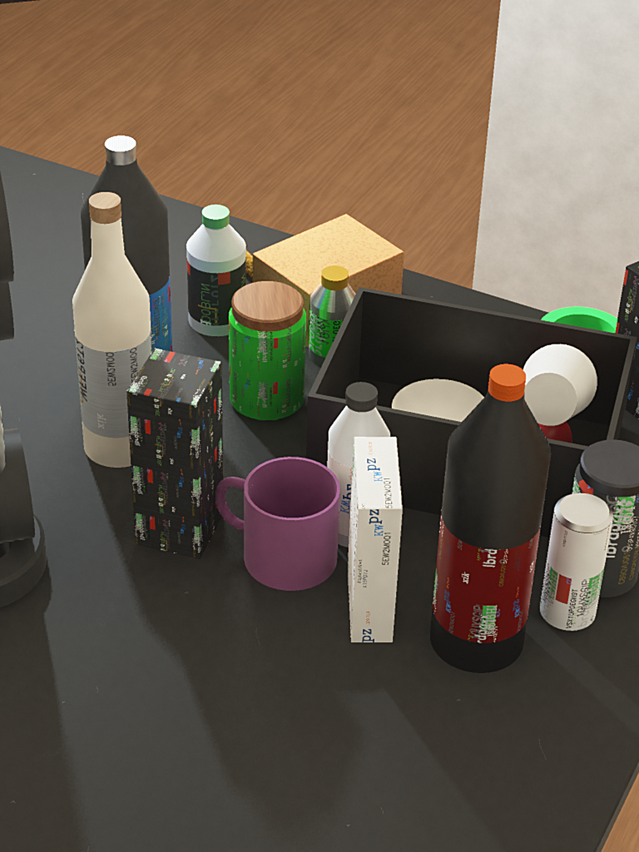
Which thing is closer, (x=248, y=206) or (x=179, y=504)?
(x=179, y=504)

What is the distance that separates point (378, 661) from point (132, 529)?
0.297 m

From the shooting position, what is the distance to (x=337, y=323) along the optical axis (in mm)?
1887

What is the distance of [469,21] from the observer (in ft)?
15.480

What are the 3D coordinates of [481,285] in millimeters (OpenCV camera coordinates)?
(305, -264, 3228)

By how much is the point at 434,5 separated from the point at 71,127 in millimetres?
1187

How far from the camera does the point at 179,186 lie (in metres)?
4.001

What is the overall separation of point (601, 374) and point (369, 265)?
12.06 inches

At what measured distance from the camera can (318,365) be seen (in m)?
1.931

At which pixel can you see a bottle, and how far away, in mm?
[328, 310], 1878 mm

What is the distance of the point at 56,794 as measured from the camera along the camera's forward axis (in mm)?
1452

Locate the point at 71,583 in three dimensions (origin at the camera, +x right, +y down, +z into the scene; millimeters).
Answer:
(-239, 152, 1650)

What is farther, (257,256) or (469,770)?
(257,256)

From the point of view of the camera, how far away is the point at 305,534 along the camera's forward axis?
1.607 metres

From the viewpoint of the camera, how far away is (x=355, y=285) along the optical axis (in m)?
1.954

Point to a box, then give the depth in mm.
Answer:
(373,538), 1515 mm

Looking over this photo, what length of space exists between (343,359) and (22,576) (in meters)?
0.416

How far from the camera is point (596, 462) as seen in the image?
1586 mm

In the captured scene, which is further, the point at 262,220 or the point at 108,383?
the point at 262,220
